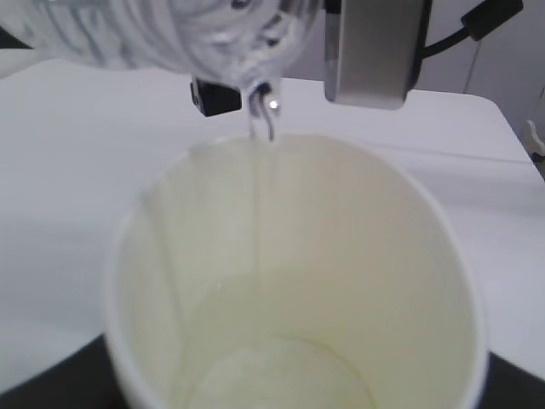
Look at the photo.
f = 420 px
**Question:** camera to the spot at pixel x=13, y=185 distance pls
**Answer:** ~33.6 centimeters.

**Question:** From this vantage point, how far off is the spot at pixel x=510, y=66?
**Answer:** ~179.9 centimeters.

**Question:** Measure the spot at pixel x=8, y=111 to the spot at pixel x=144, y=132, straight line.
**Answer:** ~15.8 centimeters.

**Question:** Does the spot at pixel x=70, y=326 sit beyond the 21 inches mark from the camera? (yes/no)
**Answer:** No.

